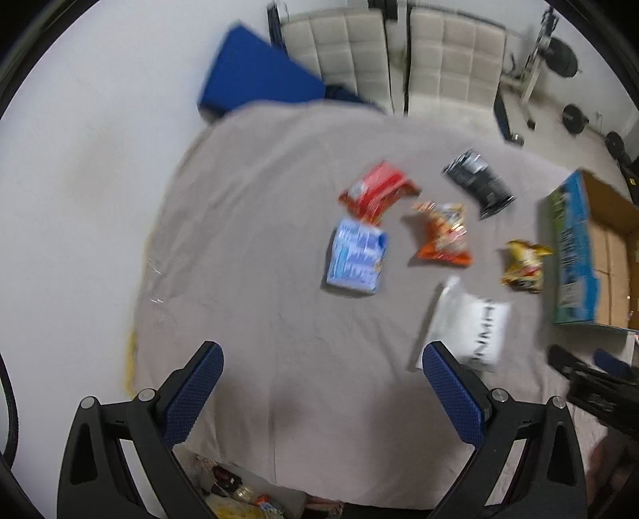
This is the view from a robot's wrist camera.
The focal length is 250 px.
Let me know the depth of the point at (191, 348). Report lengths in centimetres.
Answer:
33.5 cm, roughly.
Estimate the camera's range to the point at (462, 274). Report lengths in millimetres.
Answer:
Its depth is about 297 mm.
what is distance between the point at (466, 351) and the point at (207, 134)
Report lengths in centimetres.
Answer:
Best guess: 59.5 cm.
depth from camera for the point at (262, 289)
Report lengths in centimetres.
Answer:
34.1 cm, roughly.
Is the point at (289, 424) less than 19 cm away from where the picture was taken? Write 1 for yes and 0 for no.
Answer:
0
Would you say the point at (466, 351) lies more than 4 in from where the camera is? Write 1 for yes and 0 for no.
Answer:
1
